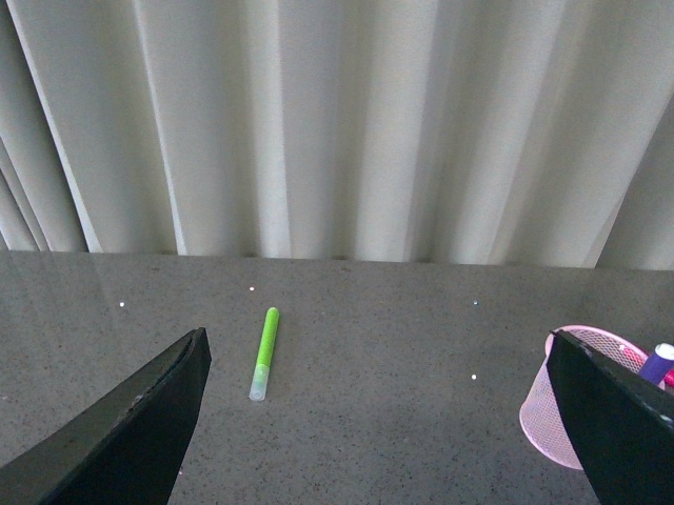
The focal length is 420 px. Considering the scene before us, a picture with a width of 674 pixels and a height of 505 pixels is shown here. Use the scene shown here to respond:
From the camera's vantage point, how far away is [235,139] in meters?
0.595

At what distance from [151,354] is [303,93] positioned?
36.1cm

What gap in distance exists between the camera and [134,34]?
0.505 m

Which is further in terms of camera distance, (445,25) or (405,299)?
(405,299)

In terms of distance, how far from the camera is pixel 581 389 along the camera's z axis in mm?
87

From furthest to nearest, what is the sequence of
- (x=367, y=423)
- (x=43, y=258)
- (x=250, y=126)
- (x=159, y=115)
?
(x=43, y=258), (x=250, y=126), (x=159, y=115), (x=367, y=423)

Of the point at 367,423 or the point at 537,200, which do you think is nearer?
the point at 367,423

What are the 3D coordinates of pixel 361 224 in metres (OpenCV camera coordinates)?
(0.039, -0.052, 0.648)

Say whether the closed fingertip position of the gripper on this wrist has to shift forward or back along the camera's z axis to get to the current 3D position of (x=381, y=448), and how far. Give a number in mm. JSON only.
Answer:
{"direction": "forward", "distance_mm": 288}

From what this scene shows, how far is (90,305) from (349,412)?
37.0cm

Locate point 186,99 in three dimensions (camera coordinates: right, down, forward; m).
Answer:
(-0.192, -0.205, 0.537)

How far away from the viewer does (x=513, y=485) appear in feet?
1.199

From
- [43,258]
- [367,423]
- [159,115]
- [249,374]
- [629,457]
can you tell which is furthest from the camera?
[43,258]

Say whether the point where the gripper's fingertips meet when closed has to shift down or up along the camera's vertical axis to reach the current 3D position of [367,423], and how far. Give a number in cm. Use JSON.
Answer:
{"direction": "down", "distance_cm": 14.1}

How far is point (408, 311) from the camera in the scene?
0.564 meters

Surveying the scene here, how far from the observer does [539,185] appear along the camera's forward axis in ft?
2.082

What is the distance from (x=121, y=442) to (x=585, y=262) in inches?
29.07

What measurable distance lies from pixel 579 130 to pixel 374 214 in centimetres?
30.6

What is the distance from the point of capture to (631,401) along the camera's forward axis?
0.075 m

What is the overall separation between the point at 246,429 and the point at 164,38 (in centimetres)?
44.7

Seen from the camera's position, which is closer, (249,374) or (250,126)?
(249,374)

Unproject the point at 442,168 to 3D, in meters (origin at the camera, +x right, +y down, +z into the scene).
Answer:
(0.160, -0.135, 0.632)

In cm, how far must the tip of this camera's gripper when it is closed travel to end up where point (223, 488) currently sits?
32.0

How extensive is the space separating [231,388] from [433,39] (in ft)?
1.483

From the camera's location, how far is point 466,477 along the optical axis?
0.370 m

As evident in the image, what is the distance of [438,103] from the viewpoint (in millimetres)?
554

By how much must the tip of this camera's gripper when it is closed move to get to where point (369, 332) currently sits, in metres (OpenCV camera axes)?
(0.031, 0.071, 0.422)
